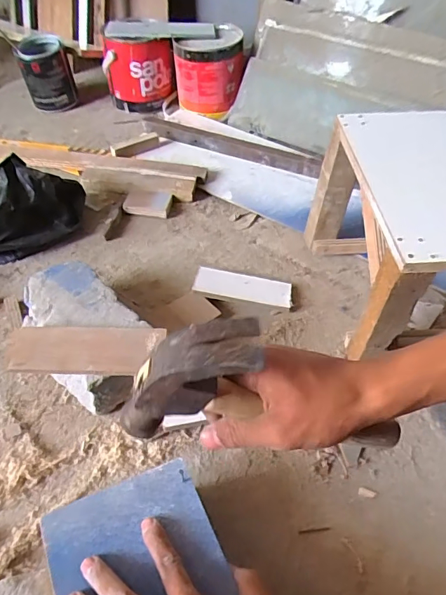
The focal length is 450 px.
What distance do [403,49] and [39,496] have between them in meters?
0.94

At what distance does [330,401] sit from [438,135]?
466 mm

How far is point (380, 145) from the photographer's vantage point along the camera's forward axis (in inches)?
22.77

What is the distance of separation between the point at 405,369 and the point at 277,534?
0.28 metres

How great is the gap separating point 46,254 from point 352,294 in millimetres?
488

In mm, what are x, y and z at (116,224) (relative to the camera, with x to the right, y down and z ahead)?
(-183, -126, 770)

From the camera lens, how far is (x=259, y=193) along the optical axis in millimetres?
832

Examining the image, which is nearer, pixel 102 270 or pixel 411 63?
pixel 102 270

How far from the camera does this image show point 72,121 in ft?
3.25

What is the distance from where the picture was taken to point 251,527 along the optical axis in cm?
46.6

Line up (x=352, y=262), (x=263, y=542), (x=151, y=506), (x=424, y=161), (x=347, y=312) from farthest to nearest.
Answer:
(x=352, y=262)
(x=347, y=312)
(x=424, y=161)
(x=263, y=542)
(x=151, y=506)

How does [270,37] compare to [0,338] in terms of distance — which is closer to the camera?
[0,338]

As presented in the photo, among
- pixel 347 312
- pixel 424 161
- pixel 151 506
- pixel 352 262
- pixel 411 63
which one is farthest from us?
pixel 411 63

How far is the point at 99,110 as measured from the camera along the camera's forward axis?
3.412ft

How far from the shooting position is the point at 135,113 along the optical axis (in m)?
1.01

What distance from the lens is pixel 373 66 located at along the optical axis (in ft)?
2.84

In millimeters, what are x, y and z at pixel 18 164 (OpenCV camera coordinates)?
(-310, -203, 682)

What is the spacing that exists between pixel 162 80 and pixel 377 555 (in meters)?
0.97

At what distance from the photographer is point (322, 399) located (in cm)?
28.6

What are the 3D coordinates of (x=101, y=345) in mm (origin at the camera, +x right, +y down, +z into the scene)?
(-140, 56, 512)

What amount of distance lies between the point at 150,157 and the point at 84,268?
377mm

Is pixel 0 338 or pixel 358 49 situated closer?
pixel 0 338

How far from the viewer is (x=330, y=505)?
481mm
